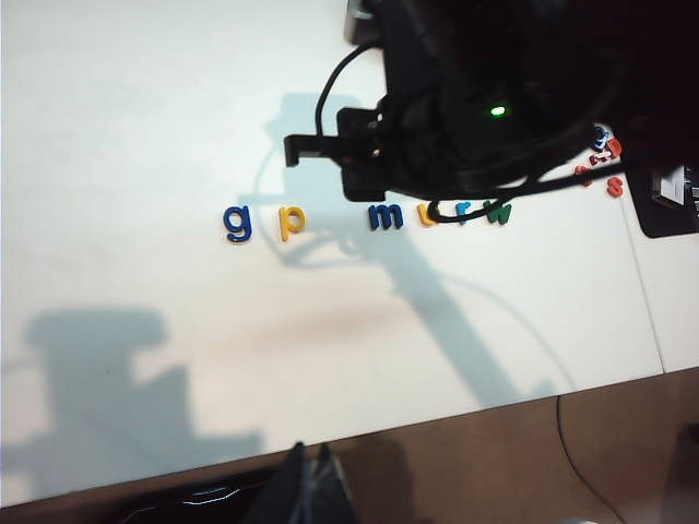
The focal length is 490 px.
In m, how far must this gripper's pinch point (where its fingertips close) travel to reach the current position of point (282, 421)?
0.340

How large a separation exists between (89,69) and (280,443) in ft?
1.180

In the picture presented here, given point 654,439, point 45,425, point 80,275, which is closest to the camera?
point 45,425

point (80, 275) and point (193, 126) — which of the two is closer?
point (80, 275)

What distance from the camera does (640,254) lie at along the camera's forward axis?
0.598m

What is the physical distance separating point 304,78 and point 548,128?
1.187ft

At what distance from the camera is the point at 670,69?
0.145 m

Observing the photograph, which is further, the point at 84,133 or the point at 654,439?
the point at 654,439

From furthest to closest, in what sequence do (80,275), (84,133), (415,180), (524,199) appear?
(524,199), (84,133), (80,275), (415,180)

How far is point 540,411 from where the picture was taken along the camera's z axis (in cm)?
139.5

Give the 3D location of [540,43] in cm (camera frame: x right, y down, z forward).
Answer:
(6.4, -7.8, 17.5)

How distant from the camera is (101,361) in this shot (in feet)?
1.254

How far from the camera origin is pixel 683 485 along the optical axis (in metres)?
1.508

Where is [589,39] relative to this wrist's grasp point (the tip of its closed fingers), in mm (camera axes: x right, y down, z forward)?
(82, -109, 64)

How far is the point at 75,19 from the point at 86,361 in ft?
0.981

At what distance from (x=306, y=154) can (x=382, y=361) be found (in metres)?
0.238

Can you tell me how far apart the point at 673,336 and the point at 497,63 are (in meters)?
0.525

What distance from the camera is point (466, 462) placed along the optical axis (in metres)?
1.287

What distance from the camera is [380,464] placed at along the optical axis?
1211mm

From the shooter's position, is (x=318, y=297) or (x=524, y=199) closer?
(x=318, y=297)

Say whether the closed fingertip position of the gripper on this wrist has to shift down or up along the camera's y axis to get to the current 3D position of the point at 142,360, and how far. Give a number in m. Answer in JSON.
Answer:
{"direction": "down", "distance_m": 0.039}

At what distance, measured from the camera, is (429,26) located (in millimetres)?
211

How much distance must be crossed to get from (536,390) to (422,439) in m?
0.819

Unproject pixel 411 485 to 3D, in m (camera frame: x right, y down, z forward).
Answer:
(0.129, 0.546, 1.224)

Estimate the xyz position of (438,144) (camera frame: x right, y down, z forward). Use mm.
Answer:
(41, -61, 256)

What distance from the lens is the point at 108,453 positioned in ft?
1.213

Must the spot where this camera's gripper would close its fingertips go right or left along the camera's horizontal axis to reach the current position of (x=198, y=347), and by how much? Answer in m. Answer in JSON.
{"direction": "left", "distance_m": 0.122}
